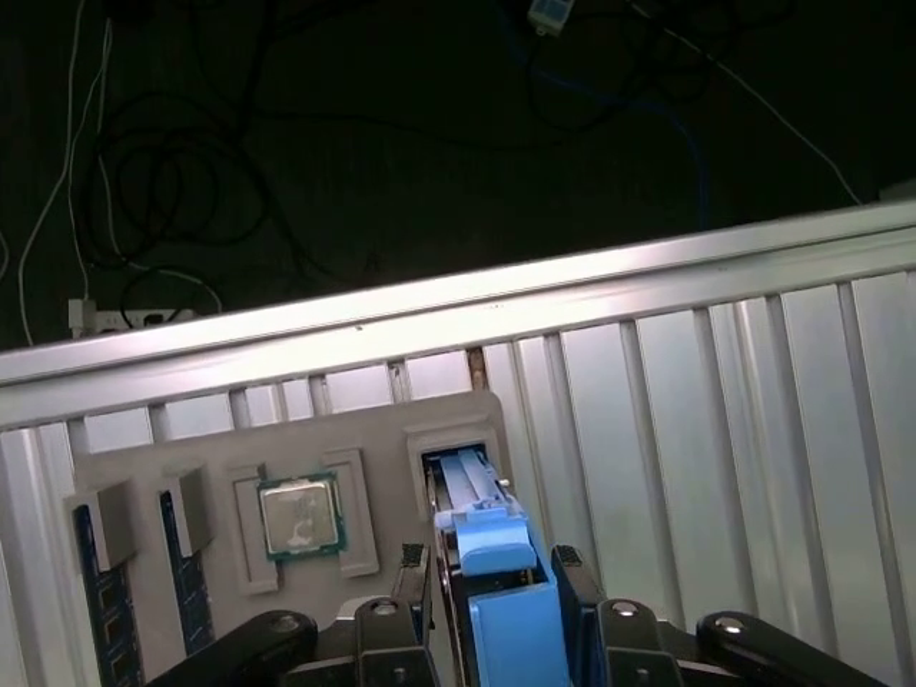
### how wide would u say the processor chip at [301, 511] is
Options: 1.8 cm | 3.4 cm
3.4 cm

